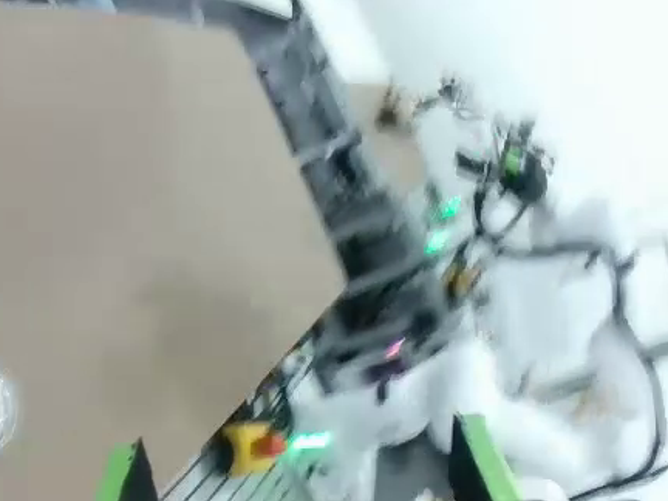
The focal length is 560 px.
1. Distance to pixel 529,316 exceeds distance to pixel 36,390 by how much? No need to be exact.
2.5 meters.
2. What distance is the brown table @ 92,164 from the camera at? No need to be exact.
0.6 meters.
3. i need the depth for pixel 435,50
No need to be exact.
4.0 meters.
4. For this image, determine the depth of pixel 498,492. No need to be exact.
0.1 meters.
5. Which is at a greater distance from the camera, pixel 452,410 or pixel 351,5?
Pixel 351,5.
